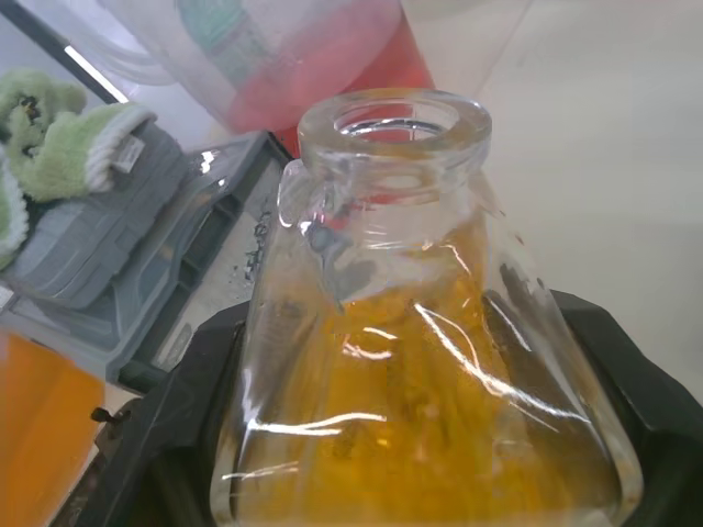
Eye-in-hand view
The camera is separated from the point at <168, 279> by 22.8cm.
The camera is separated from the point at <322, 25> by 25.4cm.
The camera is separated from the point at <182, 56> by 26.8cm.
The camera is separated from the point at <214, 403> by 6.1cm.
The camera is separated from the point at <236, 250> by 25.0cm.
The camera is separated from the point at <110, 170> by 22.2cm.
